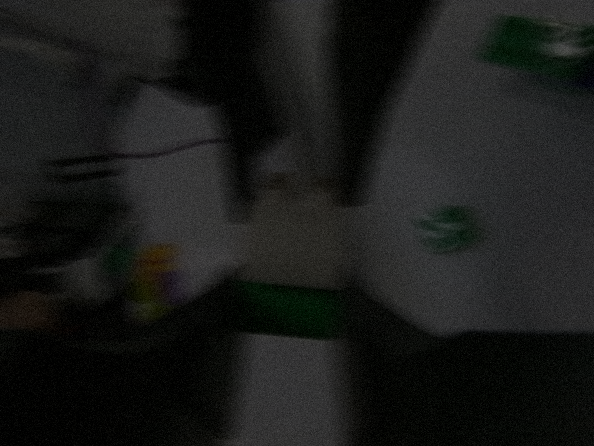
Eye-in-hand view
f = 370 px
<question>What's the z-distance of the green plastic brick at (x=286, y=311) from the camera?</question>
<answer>11 cm.</answer>
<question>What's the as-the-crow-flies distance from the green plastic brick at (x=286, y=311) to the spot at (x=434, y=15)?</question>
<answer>33 cm.</answer>
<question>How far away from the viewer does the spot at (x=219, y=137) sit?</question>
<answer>59 cm.</answer>
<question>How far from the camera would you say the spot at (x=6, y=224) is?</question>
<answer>208 cm.</answer>
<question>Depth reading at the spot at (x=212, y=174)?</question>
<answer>60 cm.</answer>
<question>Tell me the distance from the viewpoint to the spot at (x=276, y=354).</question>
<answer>46 cm.</answer>
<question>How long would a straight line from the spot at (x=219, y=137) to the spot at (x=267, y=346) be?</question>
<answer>33 cm.</answer>
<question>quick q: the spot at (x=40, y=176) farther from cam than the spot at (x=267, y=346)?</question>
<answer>Yep.</answer>
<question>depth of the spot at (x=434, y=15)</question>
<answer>33 cm.</answer>
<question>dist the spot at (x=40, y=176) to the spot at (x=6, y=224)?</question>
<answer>37 cm.</answer>
